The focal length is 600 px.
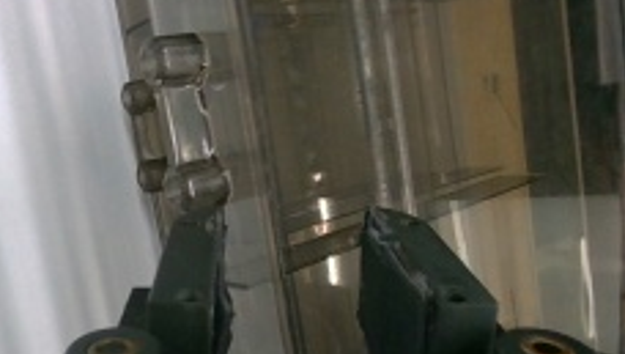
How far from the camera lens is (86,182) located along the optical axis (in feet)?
0.623

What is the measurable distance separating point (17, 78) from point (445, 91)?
148mm

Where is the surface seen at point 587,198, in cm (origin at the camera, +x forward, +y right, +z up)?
(22.9, 9.9, -0.9)

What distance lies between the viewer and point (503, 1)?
0.746 ft

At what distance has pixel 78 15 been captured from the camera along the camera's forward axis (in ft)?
0.626

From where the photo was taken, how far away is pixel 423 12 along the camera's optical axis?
22.1 centimetres

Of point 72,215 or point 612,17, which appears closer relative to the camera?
point 72,215

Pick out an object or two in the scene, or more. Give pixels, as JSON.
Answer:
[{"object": "clear handle", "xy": [176, 133]}]

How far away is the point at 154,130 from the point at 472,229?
0.123 m

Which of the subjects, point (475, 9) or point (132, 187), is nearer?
point (132, 187)

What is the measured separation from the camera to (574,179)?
0.753 feet

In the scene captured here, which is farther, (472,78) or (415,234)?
(472,78)

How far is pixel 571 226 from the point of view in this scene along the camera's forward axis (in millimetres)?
230

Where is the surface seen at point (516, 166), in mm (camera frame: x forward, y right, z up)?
(233, 75, 4)

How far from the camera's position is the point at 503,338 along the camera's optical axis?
7.4cm

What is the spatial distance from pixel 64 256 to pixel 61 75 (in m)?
0.058

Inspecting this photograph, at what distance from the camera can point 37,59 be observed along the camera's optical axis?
181mm

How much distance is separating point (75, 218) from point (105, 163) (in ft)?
0.070
